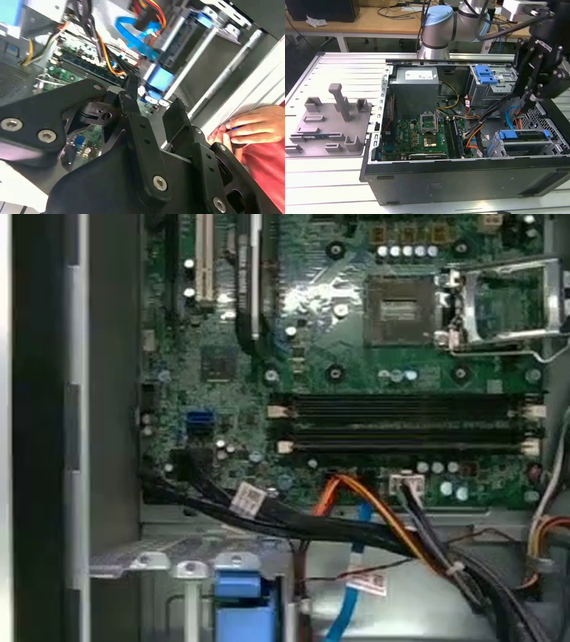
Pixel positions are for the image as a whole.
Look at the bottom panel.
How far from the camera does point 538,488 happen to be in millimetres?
367

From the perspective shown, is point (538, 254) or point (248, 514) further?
point (538, 254)

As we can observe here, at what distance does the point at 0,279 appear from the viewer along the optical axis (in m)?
0.410

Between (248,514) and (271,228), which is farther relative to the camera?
(271,228)

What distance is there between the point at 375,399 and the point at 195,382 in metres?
0.111

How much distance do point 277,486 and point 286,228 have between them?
0.157 meters

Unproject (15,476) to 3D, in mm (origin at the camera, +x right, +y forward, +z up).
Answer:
(-97, 216, -18)

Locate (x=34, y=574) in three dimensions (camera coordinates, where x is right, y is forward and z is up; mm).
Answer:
(-91, 214, -53)

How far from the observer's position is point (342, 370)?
1.232ft

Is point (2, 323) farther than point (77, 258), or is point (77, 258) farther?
point (2, 323)

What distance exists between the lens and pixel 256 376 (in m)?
0.378

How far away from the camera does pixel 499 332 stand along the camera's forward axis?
0.371 meters

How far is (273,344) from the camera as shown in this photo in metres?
0.374

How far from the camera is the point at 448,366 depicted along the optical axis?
0.373m

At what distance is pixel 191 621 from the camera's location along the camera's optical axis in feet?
0.765

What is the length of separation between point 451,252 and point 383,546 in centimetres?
18.3

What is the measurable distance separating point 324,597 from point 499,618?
11.8cm
